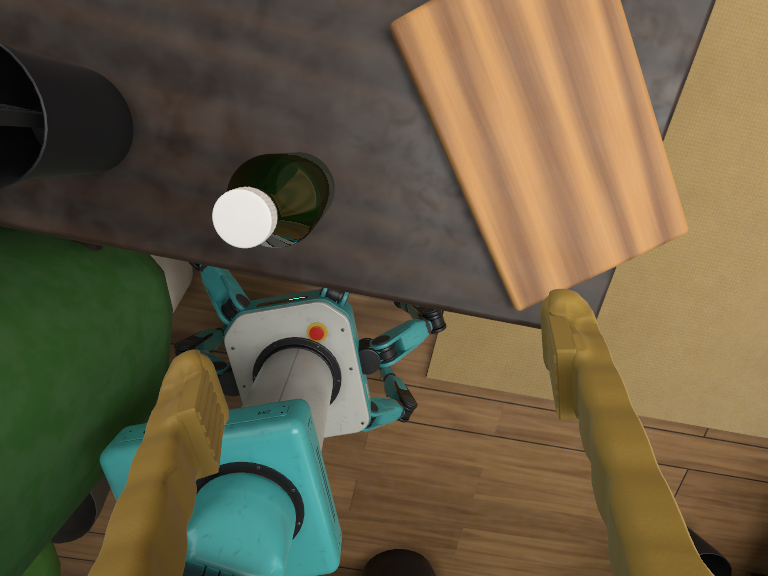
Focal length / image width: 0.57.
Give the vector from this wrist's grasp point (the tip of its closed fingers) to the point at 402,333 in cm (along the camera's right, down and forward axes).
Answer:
(4.7, 8.4, 91.3)

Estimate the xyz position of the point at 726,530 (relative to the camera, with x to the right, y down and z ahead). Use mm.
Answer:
(1344, 952, 1749)

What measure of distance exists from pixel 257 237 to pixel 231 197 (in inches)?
1.02

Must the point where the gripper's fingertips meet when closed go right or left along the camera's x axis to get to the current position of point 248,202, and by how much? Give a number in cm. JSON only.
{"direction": "left", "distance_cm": 7.4}

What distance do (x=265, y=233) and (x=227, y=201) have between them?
2.7cm

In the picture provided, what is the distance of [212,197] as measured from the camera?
464mm

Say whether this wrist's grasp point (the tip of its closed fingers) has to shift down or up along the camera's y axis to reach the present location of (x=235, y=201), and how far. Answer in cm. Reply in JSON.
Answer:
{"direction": "up", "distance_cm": 7.5}

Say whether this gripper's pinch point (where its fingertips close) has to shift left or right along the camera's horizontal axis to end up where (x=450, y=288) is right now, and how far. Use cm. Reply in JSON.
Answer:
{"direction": "right", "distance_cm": 7.7}

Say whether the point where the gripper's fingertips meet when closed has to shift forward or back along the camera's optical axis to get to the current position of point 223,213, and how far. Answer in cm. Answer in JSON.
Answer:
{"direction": "forward", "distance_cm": 7.7}

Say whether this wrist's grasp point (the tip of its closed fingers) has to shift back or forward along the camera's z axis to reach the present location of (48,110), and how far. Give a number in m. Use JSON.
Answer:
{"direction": "forward", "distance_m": 0.146}

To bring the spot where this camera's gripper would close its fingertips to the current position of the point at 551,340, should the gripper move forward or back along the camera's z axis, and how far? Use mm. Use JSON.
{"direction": "back", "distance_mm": 33}

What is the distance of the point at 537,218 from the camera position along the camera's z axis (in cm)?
46.3

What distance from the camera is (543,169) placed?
0.449 metres

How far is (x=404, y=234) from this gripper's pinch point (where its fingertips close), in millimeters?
318

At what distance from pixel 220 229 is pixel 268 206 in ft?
0.100

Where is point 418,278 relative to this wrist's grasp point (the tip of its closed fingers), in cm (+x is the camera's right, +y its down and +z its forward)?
(4.0, -3.7, 32.1)

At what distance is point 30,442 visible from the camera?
1.753ft

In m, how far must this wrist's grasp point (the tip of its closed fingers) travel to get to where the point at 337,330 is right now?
0.848

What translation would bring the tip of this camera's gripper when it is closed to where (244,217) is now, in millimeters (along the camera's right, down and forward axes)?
(-77, -67, 78)

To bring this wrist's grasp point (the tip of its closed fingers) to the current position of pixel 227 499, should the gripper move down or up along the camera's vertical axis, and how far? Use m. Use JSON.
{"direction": "down", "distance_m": 0.242}
